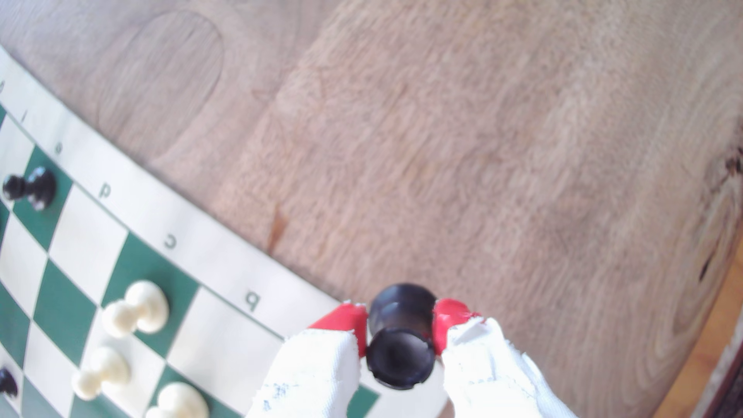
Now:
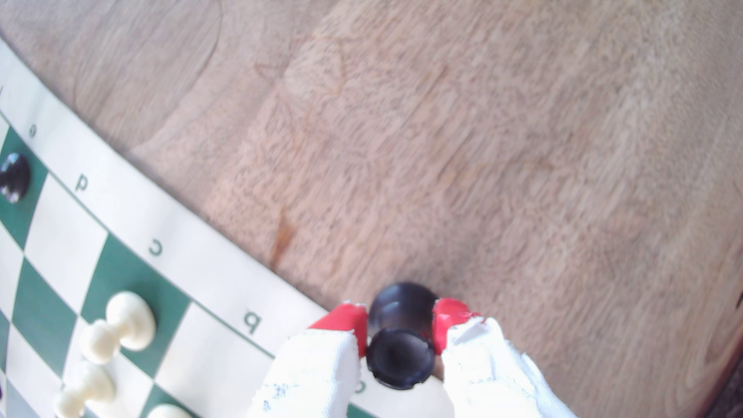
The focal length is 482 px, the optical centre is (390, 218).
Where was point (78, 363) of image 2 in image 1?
[96, 349]
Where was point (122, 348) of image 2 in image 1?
[137, 331]
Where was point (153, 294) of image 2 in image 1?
[167, 281]
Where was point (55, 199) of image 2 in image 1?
[79, 205]
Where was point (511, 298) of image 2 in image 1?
[473, 272]
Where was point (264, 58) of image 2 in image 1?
[259, 85]
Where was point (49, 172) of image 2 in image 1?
[74, 182]
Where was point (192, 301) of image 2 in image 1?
[201, 285]
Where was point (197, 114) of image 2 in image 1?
[205, 130]
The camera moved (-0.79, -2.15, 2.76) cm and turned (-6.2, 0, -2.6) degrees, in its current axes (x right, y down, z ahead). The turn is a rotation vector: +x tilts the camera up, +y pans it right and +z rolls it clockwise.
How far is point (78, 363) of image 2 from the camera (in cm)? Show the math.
Same point in image 1: (96, 349)
Lens distortion: too large to triangulate
Depth by eye ≈ 13.5 cm
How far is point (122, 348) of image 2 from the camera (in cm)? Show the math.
Same point in image 1: (137, 331)
Lens distortion: too large to triangulate
Depth by eye ≈ 13.7 cm
